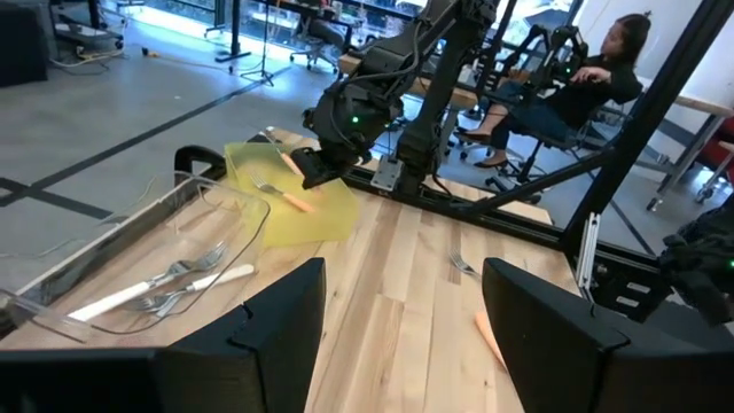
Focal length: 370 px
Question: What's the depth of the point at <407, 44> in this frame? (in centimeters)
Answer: 53.9 cm

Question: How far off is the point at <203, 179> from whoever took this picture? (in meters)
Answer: 0.700 m

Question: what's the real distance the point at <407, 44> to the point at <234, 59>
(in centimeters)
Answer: 441.0 cm

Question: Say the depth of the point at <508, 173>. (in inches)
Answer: 120.0 in

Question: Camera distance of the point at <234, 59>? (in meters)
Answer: 4.331 m

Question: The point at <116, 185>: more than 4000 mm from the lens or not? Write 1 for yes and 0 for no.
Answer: 0

